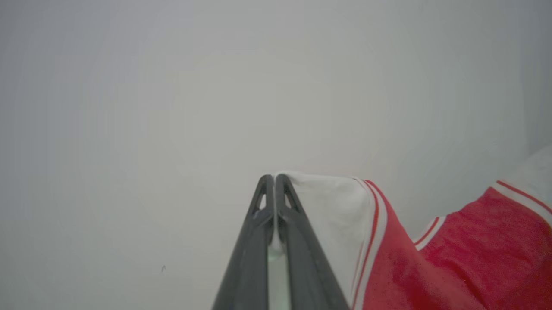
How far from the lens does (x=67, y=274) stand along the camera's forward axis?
0.851 feet

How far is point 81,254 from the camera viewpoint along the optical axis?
0.264 metres

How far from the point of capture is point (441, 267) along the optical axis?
0.235 m

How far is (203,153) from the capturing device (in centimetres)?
34.6

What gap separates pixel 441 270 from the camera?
23.2cm

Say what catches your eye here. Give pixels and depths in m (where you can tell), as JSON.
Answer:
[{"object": "plain pale wall", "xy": [215, 108]}, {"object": "garment", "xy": [453, 254], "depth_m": 0.240}]

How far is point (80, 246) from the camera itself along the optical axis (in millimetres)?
266

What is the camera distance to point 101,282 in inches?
10.42
